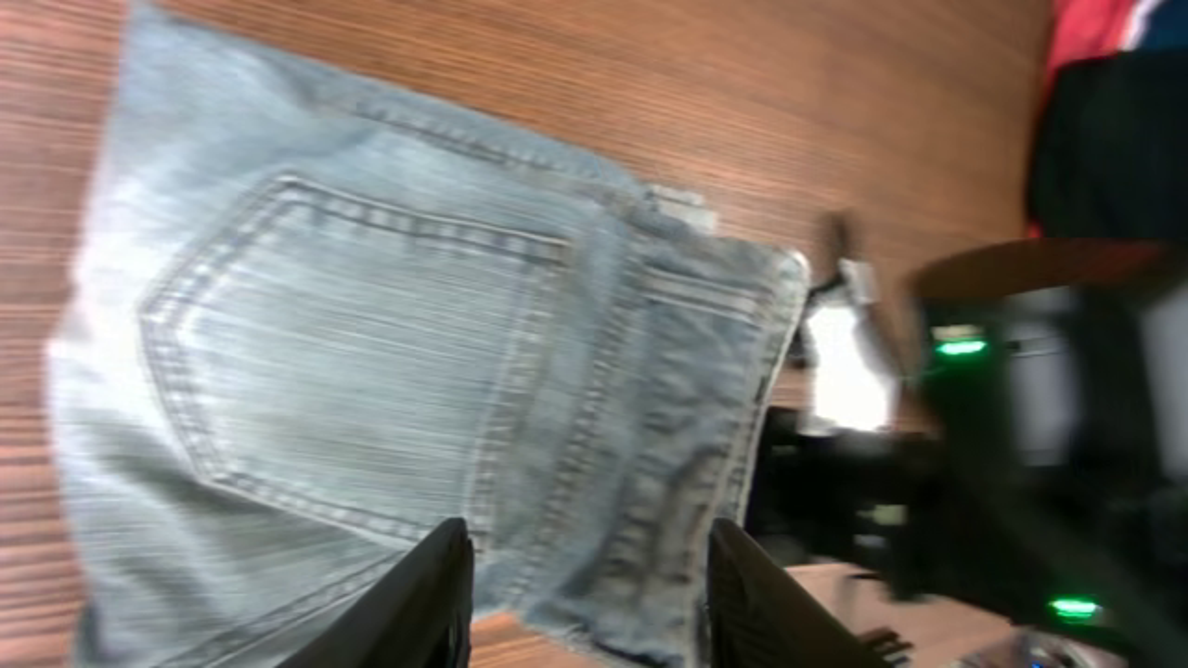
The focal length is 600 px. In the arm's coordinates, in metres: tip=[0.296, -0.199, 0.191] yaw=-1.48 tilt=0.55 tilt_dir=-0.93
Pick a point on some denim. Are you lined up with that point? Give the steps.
Denim: at (405, 333)
Going straight down, the gripper lands at: (388, 338)
Gap right in the image ≈ 0.007 m
Gap up in the image ≈ 0.002 m
Image right, in the arm's axes = (cos(yaw), sin(yaw)) = (cos(-1.48), sin(-1.48)) = (0.091, -0.996)
Image up, in the arm's axes = (-sin(yaw), cos(yaw)) = (0.996, 0.091)
Move = gap right × image right + gap up × image up = 0.007 × (0.091, -0.996) + 0.002 × (0.996, 0.091) = (0.003, -0.007) m
Target = tip + move = (0.296, -0.199) + (0.003, -0.007) = (0.299, -0.206) m
Length of the move = √(0.003² + (-0.007)²) = 0.008 m
Lined up (within 0.02 m)? 0.008 < 0.02, so yes
